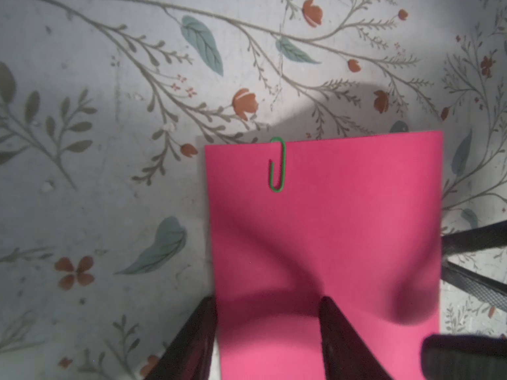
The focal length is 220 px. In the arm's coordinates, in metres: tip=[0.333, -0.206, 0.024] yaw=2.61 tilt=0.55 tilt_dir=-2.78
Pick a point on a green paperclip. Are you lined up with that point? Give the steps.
Green paperclip: at (275, 139)
Where the gripper would land: (261, 301)
Error right in the picture ≈ 0.009 m
Error up in the picture ≈ 0.068 m
Picture right, in the arm's axes = (cos(yaw), sin(yaw)) = (cos(2.61), sin(2.61)) = (-0.862, 0.507)
Picture up, in the arm's axes = (-sin(yaw), cos(yaw)) = (-0.507, -0.862)
Move = error right · picture right + error up · picture up = 0.009 · (-0.862, 0.507) + 0.068 · (-0.507, -0.862) = (-0.042, -0.054) m
New position = tip + move = (0.333, -0.206) + (-0.042, -0.054) = (0.291, -0.260) m
Length of the move = √((-0.042)² + (-0.054)²) = 0.068 m
Lined up (within 0.02 m)? 0.068 ≥ 0.02, so no
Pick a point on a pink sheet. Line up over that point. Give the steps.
Pink sheet: at (341, 238)
Where the gripper would land: (261, 301)
Error right in the picture ≈ 0.038 m
Error up in the picture ≈ 0.025 m
Picture right, in the arm's axes = (cos(yaw), sin(yaw)) = (cos(2.61), sin(2.61)) = (-0.862, 0.507)
Picture up, in the arm's axes = (-sin(yaw), cos(yaw)) = (-0.507, -0.862)
Move = error right · picture right + error up · picture up = 0.038 · (-0.862, 0.507) + 0.025 · (-0.507, -0.862) = (-0.045, -0.002) m
New position = tip + move = (0.333, -0.206) + (-0.045, -0.002) = (0.288, -0.208) m
Length of the move = √((-0.045)² + (-0.002)²) = 0.045 m
Lined up before the move (within 0.02 m)? 0.045 ≥ 0.02, so no
